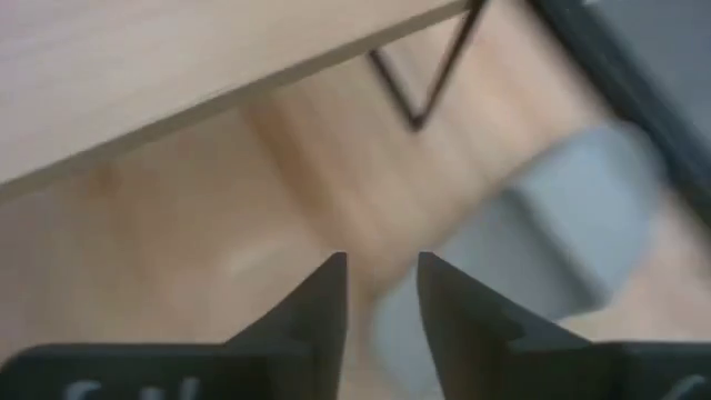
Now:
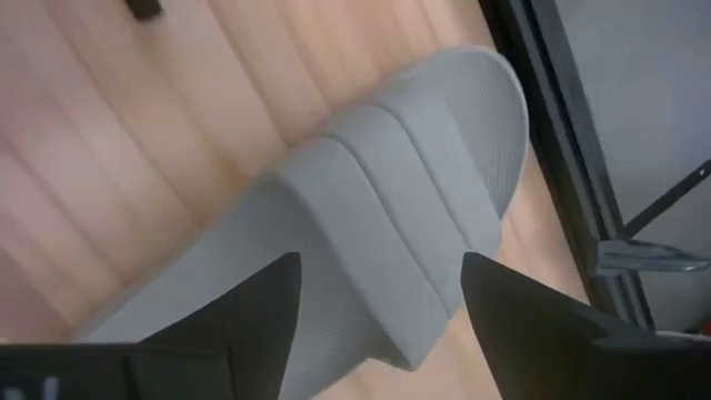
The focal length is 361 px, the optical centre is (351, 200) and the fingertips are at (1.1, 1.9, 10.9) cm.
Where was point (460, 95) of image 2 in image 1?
[600, 152]
